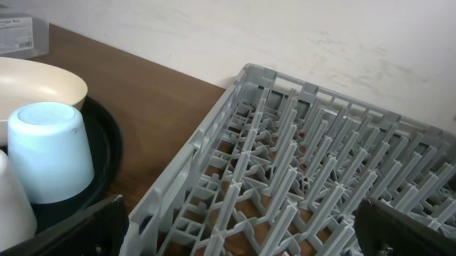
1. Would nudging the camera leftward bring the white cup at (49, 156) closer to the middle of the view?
yes
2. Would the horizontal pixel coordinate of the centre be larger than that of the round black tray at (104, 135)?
yes
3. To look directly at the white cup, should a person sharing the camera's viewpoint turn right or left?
left
